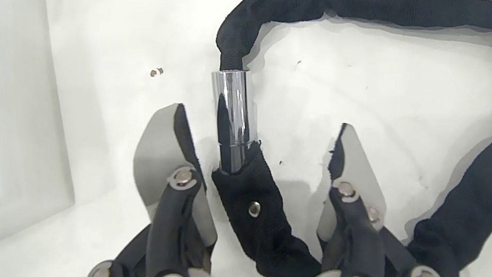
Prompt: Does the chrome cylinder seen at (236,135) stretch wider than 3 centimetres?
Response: no

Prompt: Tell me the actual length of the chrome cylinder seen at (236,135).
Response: I'd say 47 millimetres.

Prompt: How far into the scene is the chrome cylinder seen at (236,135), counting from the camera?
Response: Looks like 120 millimetres.

